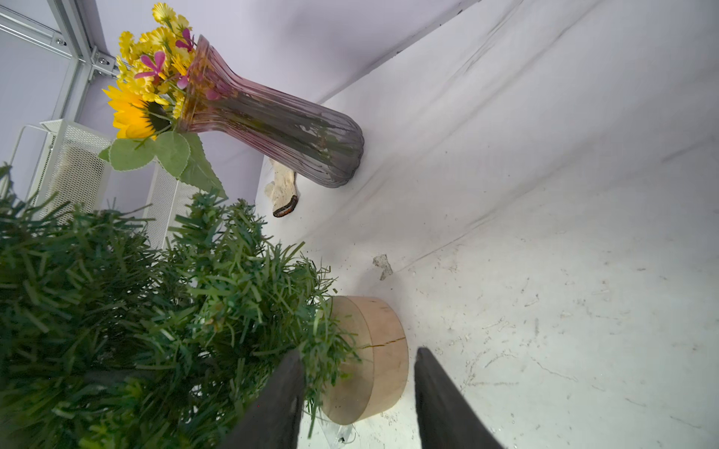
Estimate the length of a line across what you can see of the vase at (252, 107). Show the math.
Physical size ~ 21.0 cm
Opposite edges: (188, 83), (363, 148)
Size in the image = sqrt((363 - 188)**2 + (148 - 83)**2) = 187 px
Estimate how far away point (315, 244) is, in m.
0.42
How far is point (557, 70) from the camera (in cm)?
19.8
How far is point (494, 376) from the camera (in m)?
0.19
